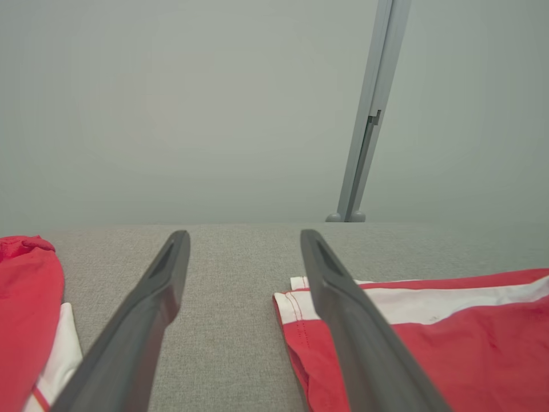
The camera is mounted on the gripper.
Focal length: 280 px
(1) How far off is the spot at (153, 186) from whoever took this picture? (Unit: centimeters) Return JSON.
Solution: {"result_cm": 65.0}
(2) So how far is the spot at (329, 358) from the spot at (262, 82)? (Unit: centimeters) Return JSON.
Solution: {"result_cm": 55.0}
(3) So how far away from us is the spot at (368, 90) in this picture? (Unit: centimeters) Return JSON.
Solution: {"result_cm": 65.7}
(4) Estimate how far from the lens the spot at (46, 387) is. (Unit: centimeters) Return JSON.
Solution: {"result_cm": 14.8}
(5) Could you estimate how far the spot at (293, 44) is from the camera? (Unit: centimeters) Return JSON.
Solution: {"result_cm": 58.4}
